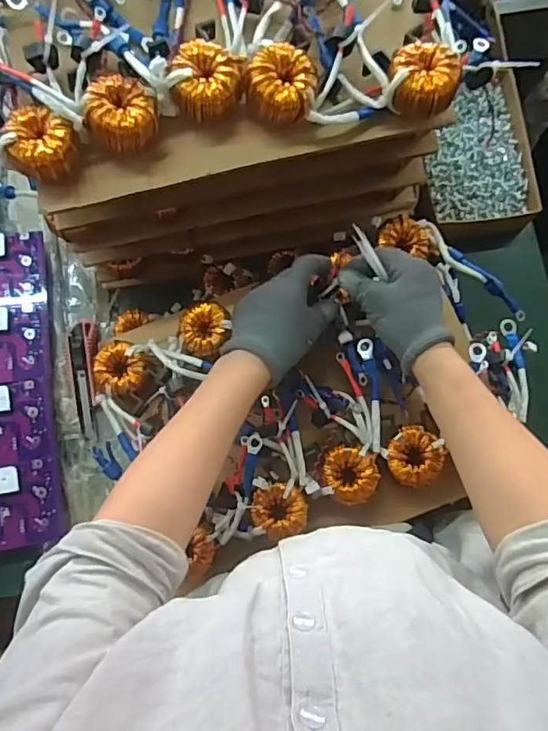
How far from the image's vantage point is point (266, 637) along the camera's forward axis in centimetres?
30.6

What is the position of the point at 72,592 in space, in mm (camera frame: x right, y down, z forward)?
(-127, 144, 331)

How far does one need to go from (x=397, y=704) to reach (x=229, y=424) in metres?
0.256

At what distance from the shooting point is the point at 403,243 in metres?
0.602

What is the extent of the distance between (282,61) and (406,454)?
0.382 metres

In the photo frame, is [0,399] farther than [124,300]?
No

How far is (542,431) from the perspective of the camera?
70.9cm

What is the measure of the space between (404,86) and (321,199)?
0.496 feet

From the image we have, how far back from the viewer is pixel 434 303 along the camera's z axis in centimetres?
48.6

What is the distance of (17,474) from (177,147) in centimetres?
42.3

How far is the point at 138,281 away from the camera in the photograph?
27.72 inches

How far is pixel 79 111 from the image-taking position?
475mm

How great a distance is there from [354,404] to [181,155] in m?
0.295

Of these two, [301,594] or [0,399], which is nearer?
[301,594]

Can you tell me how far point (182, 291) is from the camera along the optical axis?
0.717 m

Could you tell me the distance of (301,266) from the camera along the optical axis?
521mm

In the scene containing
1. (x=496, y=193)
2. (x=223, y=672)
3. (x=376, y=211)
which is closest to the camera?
(x=223, y=672)

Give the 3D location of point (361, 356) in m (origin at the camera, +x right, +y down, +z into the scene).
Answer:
(0.092, -0.008, 0.566)

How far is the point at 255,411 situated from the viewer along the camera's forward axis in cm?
56.5

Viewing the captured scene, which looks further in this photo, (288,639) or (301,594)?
(301,594)

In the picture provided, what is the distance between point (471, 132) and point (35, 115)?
54.5cm

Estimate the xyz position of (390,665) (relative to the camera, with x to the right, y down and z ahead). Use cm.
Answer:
(6.1, 15.7, 27.3)

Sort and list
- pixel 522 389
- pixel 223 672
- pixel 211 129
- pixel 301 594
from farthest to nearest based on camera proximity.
1. pixel 522 389
2. pixel 211 129
3. pixel 301 594
4. pixel 223 672
